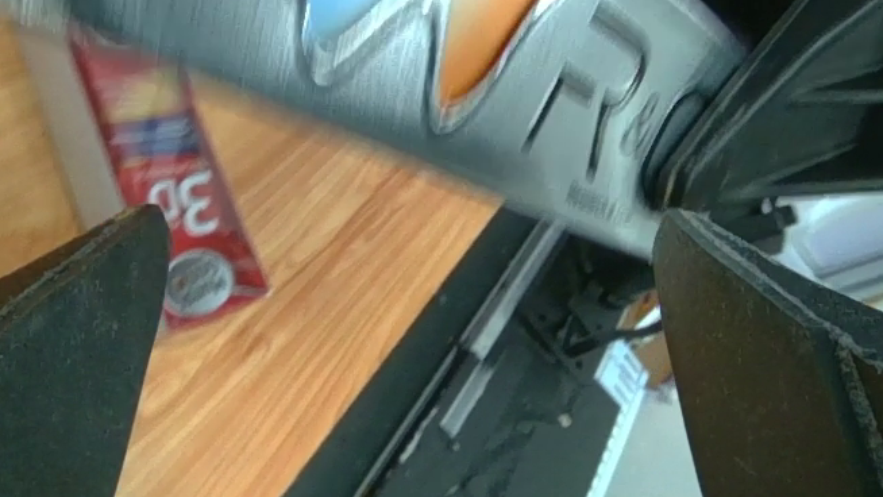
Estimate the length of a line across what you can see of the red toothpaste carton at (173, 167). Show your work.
Actual size ≈ 4.7 cm
Edges: (117, 187), (211, 155)
Apparent size = √((211 - 117)² + (187 - 155)²) = 99 px
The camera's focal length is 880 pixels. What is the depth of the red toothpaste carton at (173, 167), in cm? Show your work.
Depth = focal length × actual size / apparent size = 880 × 4.7 / 99 = 41.8 cm
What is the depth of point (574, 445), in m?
0.54
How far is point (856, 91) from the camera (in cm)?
19.4
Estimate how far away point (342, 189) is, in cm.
51.5
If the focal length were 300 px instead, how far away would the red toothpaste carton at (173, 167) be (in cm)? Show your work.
Depth = focal length × actual size / apparent size = 300 × 4.7 / 99 = 14.2 cm
